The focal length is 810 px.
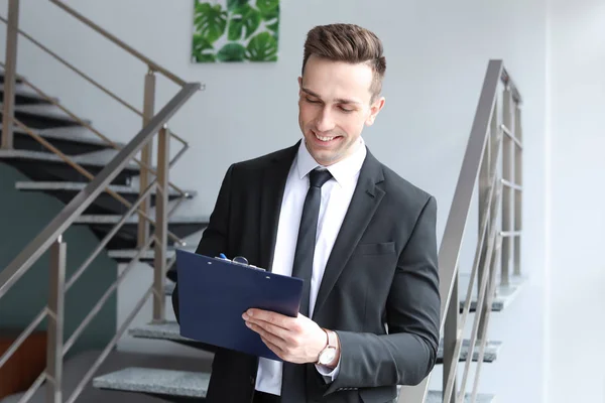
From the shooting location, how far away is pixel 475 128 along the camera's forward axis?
8.21 feet

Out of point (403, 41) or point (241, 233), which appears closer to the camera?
point (241, 233)

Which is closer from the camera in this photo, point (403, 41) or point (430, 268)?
point (430, 268)

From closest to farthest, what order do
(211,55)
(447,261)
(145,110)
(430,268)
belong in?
(430,268) < (447,261) < (145,110) < (211,55)

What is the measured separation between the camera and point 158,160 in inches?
134

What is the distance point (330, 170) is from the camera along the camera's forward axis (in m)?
1.36

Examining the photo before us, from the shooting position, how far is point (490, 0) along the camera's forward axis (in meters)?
3.98

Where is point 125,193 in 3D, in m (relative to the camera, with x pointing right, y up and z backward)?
(-0.91, 0.04, -4.15)

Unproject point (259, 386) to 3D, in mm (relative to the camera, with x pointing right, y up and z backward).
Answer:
(-71, -306, -1338)

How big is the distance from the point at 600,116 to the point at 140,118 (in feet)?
8.01

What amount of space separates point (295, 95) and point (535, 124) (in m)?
1.25

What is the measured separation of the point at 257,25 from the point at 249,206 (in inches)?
124

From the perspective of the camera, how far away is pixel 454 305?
7.27 feet

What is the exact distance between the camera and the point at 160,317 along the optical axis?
3.37 metres

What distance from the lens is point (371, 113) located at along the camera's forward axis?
1.34 metres

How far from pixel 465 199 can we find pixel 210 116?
8.09ft

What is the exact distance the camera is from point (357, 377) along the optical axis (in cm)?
122

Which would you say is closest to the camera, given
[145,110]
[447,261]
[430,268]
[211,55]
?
[430,268]

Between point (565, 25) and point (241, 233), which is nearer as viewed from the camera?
point (241, 233)

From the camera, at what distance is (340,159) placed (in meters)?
1.35

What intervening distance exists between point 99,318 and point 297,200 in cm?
344

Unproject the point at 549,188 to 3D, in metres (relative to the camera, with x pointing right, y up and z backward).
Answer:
(1.18, 0.06, -3.88)

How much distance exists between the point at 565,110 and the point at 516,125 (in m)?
0.26
